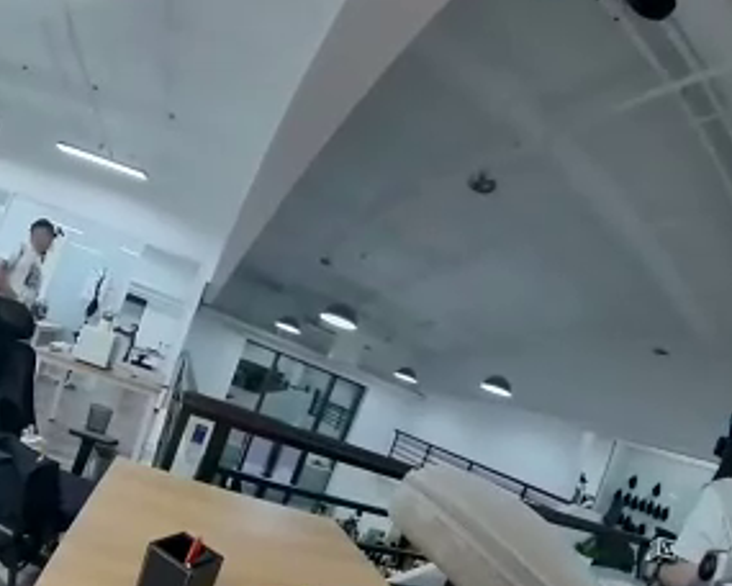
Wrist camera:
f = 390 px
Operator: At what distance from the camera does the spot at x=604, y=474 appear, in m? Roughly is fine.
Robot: Its depth is about 5.62 meters.
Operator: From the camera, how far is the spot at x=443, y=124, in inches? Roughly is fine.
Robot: About 131 inches from the camera.
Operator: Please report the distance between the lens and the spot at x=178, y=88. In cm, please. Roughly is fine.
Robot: About 398 centimeters.
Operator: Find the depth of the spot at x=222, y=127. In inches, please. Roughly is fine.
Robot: Close to 179 inches.
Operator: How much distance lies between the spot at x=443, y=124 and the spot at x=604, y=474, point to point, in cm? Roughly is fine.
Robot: My estimate is 596 centimeters.
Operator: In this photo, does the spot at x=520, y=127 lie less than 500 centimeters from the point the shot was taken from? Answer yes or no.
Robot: Yes
